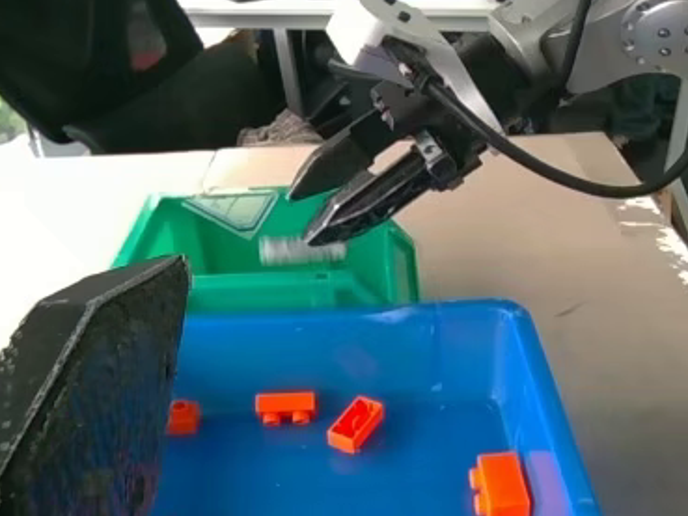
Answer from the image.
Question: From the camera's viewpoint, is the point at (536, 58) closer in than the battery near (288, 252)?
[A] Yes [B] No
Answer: A

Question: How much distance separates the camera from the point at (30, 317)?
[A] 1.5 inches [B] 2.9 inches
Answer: B

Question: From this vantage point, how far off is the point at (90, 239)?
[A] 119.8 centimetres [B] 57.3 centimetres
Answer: B

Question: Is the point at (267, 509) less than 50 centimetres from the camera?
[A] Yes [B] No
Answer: A

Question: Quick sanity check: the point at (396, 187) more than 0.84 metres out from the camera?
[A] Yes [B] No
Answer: B

